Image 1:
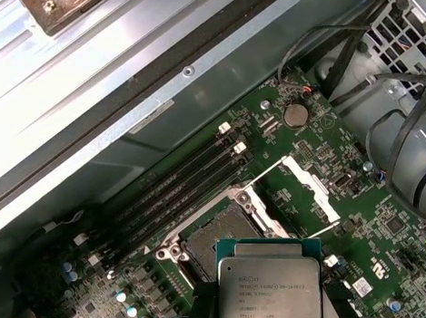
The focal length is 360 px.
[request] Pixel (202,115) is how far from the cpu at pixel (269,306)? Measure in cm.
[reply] approximately 16.6 cm
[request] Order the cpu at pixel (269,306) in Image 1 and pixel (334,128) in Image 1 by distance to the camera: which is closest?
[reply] the cpu at pixel (269,306) in Image 1
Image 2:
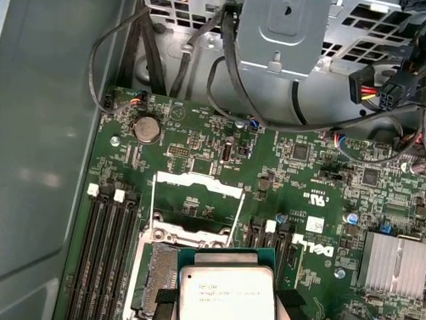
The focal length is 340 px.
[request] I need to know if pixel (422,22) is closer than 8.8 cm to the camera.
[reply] nope
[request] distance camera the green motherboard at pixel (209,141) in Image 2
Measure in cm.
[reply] approximately 26.7 cm
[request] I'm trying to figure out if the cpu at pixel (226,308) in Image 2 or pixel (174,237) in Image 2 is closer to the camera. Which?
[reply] the cpu at pixel (226,308) in Image 2
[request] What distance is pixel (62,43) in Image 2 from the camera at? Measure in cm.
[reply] approximately 18.7 cm
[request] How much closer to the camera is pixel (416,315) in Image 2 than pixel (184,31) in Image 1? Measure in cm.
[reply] 5.9 cm
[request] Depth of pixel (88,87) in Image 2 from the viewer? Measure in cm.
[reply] approximately 23.9 cm
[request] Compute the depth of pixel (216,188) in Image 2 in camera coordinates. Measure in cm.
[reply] approximately 26.5 cm
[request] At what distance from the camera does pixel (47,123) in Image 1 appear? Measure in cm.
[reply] approximately 33.3 cm
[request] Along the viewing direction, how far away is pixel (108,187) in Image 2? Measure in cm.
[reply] approximately 26.0 cm
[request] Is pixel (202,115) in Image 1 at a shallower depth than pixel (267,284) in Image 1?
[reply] nope
